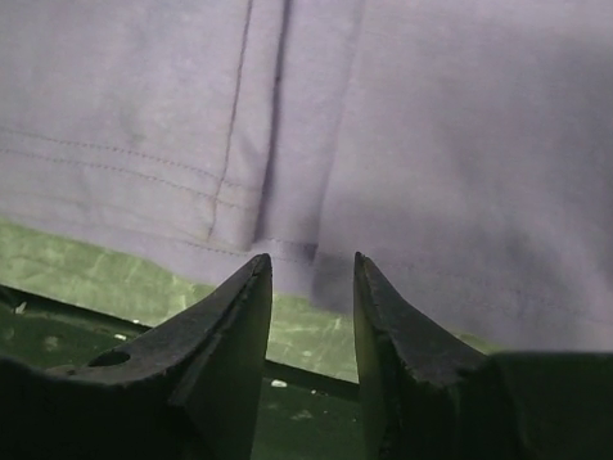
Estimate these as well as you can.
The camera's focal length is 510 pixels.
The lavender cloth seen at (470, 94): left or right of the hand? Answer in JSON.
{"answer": "right"}

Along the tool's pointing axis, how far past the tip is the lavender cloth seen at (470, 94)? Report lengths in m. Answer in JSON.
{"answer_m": 0.036}

